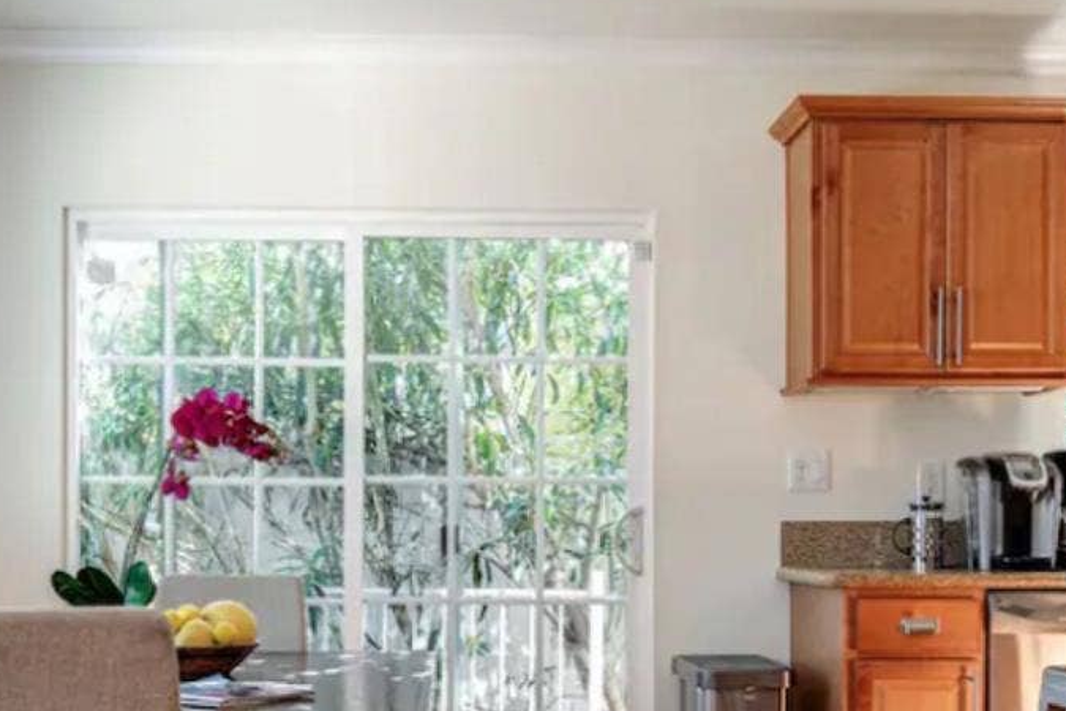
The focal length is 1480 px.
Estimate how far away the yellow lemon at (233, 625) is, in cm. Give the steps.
Opposite edges: (203, 619), (256, 619)
Physical size: about 8.9 cm
Size in the image = 256 - 203 = 53 px
Depth = focal length * physical size / size in the image = 1480 * 8.9 / 53 = 248.5 cm
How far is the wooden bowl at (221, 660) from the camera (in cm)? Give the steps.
Opposite edges: (176, 653), (255, 650)
Physical size: about 13.0 cm
Size in the image = sqrt((255 - 176)^2 + (653 - 650)^2) = 79 px
Depth = focal length * physical size / size in the image = 1480 * 13.0 / 79 = 243.5 cm
